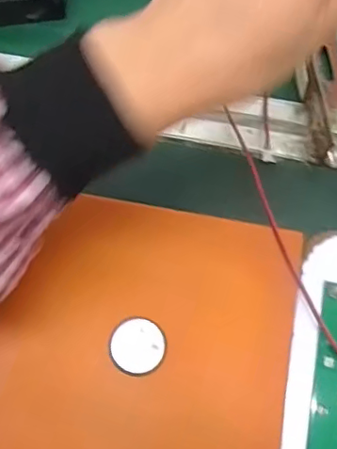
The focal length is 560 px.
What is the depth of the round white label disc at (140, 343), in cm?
29.6
